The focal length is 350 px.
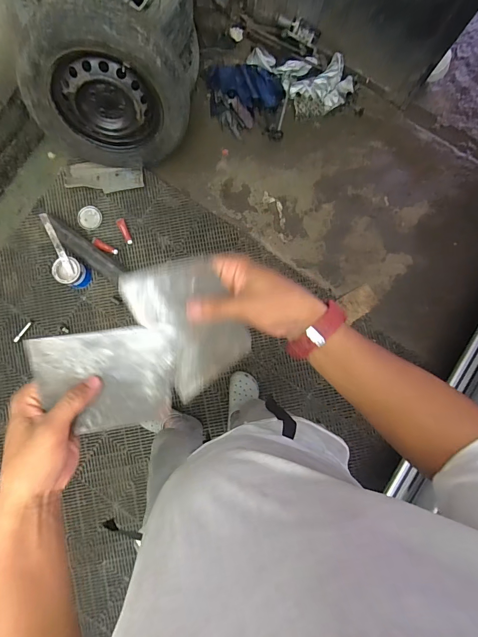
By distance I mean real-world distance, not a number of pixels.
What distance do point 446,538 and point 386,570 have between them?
0.05m

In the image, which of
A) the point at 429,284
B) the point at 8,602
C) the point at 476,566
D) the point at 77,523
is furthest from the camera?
the point at 429,284

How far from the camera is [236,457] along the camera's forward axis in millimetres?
413

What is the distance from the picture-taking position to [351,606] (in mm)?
212

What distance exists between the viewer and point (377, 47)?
137.8cm

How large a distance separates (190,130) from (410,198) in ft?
3.27

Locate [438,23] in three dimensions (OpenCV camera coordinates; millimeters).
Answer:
(665, -983, 1164)

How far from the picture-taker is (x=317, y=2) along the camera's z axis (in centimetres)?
135.9

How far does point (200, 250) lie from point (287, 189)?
47.5cm

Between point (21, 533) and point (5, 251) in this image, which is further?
point (5, 251)

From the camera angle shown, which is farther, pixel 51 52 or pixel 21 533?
pixel 51 52

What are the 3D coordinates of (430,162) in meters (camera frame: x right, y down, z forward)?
(0.850, -0.693, 1.552)

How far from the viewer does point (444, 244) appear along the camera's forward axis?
1541 millimetres

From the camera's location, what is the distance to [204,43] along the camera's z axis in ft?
5.07

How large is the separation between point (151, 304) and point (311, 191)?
1.33 meters

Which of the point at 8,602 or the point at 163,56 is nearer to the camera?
the point at 8,602

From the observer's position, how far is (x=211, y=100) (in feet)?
5.03

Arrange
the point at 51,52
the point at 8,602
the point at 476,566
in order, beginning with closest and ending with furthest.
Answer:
the point at 476,566, the point at 8,602, the point at 51,52

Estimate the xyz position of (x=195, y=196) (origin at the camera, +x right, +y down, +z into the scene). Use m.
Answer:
(-0.187, -0.530, 1.513)

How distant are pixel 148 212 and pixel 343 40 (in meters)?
1.08

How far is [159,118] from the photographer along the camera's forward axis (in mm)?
1288

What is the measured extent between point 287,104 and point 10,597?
1.76 meters

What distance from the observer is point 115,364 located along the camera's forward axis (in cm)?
37.3
